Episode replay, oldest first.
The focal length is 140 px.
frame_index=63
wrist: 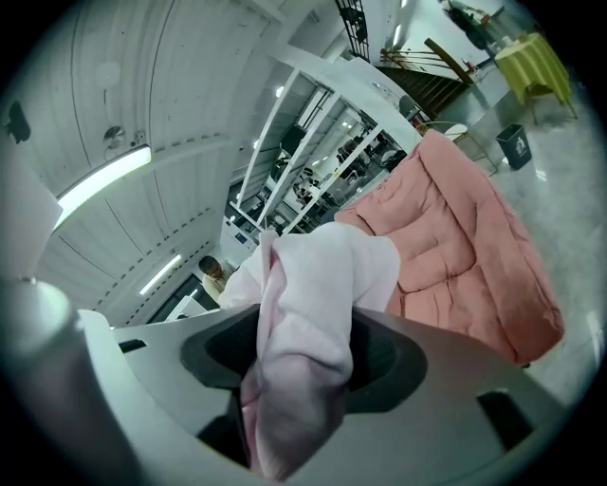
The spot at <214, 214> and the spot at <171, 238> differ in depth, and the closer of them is the spot at <171, 238>.
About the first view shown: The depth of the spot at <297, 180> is 2.1 meters.
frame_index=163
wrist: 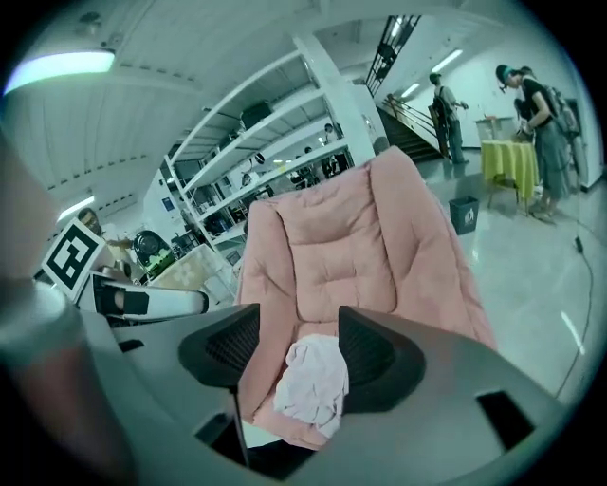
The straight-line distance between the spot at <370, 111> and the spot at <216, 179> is 3.1 meters.
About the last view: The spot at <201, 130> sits 1.1 meters from the camera.
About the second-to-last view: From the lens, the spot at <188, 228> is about 2.6 meters away.
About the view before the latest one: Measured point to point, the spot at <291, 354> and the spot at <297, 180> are 2.2 meters apart.
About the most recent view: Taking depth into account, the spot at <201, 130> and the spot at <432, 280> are 2.0 meters apart.
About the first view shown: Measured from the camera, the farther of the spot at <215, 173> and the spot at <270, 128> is the spot at <215, 173>.
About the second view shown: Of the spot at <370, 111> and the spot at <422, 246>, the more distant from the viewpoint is the spot at <370, 111>.
